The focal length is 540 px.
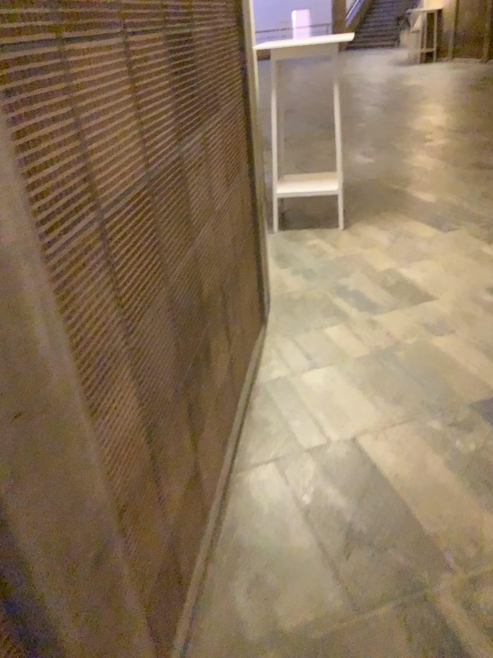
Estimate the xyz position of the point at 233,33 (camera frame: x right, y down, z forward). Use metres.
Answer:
(-0.04, -1.06, 2.00)

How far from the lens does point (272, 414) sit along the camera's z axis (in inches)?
83.0

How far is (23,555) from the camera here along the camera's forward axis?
2.20 feet

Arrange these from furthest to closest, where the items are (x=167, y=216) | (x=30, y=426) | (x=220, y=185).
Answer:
(x=220, y=185)
(x=167, y=216)
(x=30, y=426)

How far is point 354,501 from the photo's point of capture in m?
1.70

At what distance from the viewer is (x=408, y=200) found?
14.1 feet

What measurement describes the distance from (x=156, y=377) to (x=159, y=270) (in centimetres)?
24

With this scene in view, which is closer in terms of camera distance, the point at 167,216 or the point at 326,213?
the point at 167,216

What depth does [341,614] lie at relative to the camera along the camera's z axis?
137cm

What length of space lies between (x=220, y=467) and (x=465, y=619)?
820 mm

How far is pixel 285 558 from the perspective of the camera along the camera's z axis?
5.03 ft

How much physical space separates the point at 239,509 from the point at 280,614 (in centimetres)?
38

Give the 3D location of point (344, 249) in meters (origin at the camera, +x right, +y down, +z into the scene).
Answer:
(0.64, -0.47, 3.53)

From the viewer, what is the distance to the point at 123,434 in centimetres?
100

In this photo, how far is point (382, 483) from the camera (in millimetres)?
1753

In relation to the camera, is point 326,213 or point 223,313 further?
point 326,213

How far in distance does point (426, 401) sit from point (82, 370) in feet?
5.28

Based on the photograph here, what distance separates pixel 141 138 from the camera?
1.08 metres

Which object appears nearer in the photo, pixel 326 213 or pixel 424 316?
pixel 424 316

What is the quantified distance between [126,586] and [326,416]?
1.24m

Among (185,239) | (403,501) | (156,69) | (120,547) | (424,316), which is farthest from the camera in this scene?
(424,316)

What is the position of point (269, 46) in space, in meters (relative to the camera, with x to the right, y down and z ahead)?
(0.15, -1.67, 3.30)

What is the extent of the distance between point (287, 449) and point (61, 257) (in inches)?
53.3
